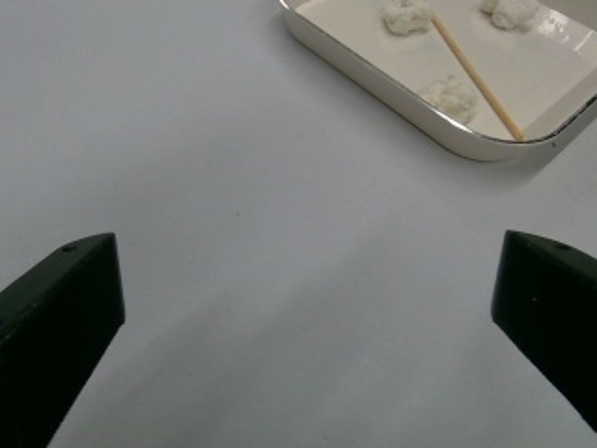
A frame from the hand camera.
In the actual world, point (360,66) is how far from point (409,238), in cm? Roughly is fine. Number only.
8
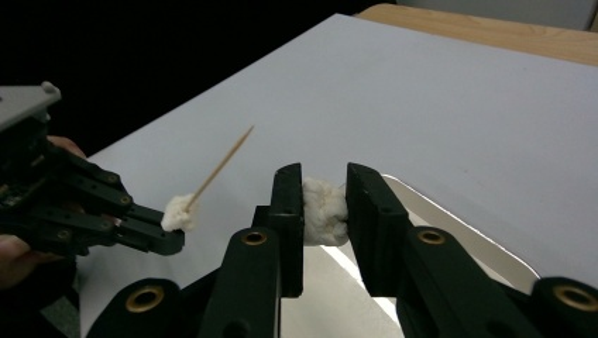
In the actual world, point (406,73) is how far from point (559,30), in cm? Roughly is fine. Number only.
19
